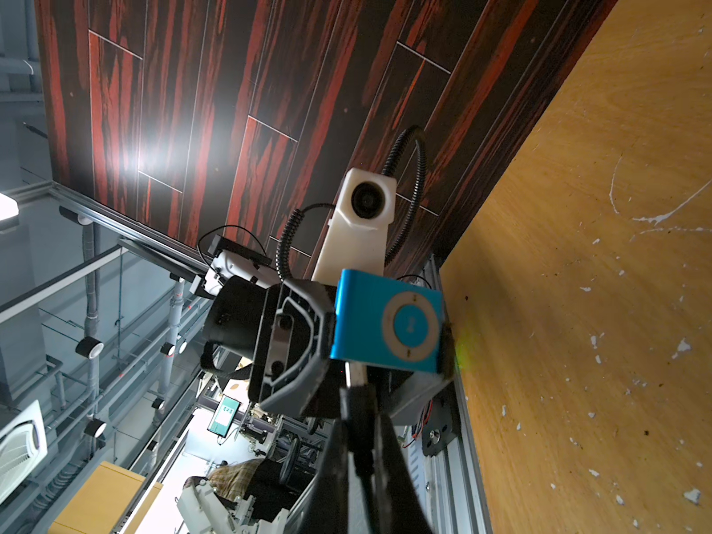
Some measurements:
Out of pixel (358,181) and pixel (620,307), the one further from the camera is pixel (620,307).
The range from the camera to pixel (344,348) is 3.5 in.
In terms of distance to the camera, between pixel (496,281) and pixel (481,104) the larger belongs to pixel (481,104).
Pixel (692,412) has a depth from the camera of 6.7 in.
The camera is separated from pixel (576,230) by 12.3 in.
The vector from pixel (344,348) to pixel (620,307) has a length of 10.0 in.
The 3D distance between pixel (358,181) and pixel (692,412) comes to 8.8 in.
